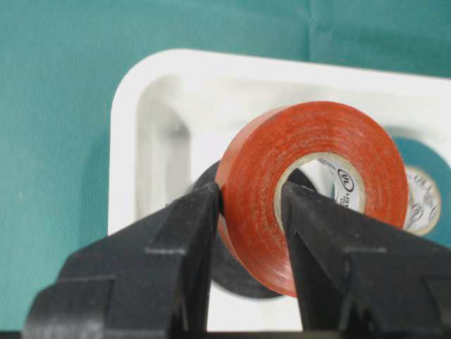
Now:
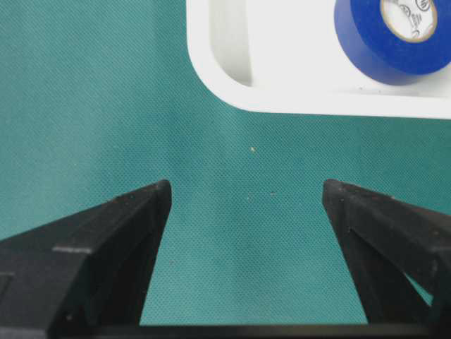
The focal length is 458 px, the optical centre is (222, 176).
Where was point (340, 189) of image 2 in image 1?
on the gripper
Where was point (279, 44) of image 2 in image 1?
out of view
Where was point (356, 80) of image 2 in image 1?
out of view
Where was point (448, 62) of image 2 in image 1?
out of view
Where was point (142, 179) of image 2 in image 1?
out of view
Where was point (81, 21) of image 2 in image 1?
out of view
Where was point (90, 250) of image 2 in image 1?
on the gripper
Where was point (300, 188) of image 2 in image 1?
out of view
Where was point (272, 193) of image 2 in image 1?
out of view
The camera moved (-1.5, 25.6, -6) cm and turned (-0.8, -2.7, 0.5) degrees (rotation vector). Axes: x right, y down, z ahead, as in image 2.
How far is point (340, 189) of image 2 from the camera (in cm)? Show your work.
Same point in image 1: it moves with the camera, so can't triangulate
Depth by eye ≈ 13.9 cm
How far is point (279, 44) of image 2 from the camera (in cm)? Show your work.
Same point in image 1: out of view, so can't triangulate
Depth by eye ≈ 25.6 cm
